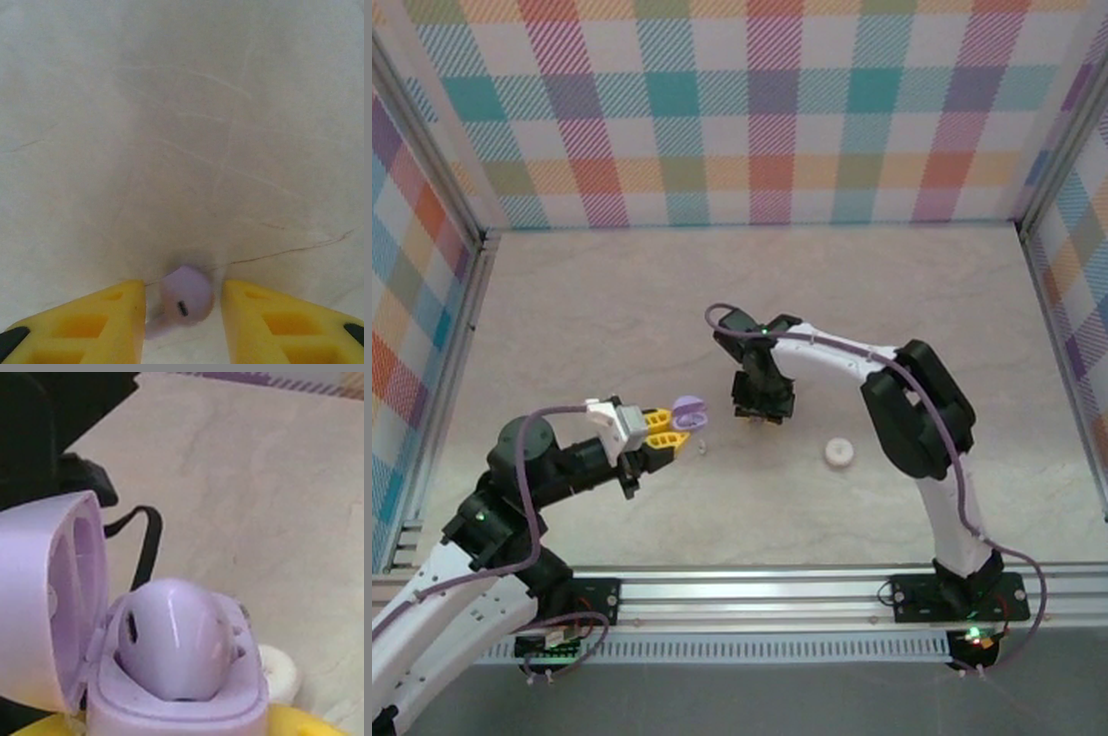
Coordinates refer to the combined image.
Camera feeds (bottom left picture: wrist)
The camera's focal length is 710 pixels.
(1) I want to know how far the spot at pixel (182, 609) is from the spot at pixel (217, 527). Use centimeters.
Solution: 50.3
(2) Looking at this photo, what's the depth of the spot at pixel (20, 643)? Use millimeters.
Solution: 71
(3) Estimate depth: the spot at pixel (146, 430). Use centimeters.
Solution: 72.0
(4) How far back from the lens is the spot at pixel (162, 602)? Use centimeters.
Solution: 7.8
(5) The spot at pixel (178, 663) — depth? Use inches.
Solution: 2.9
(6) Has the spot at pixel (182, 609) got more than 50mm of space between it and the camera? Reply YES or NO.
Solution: YES
